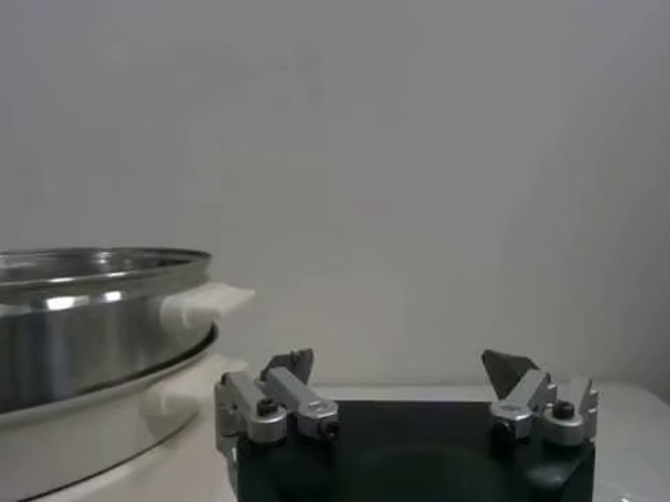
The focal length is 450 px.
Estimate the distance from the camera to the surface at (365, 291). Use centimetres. 62.9
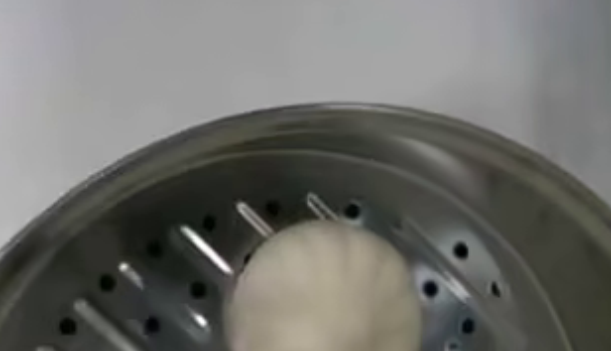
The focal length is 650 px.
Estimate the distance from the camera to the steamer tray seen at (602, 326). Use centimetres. 27.6
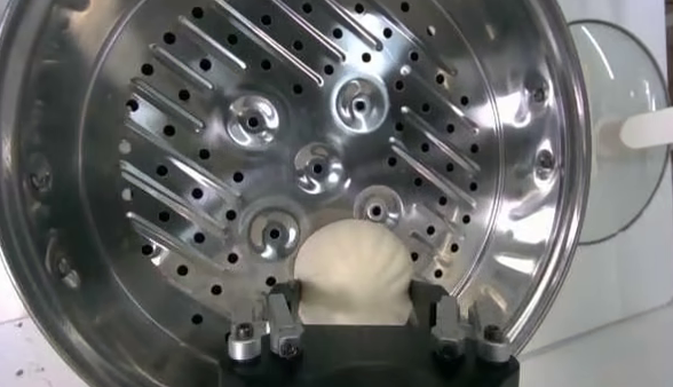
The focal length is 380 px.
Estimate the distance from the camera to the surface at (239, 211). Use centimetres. 24.2
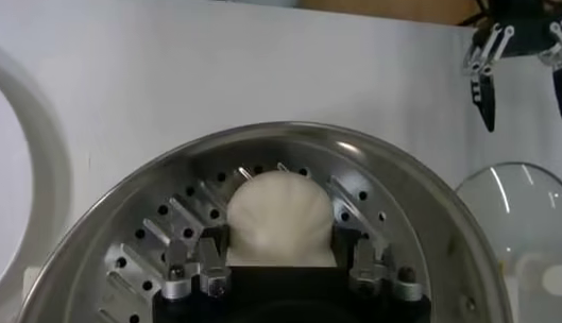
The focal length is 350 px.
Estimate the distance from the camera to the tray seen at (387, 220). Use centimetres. 28.9
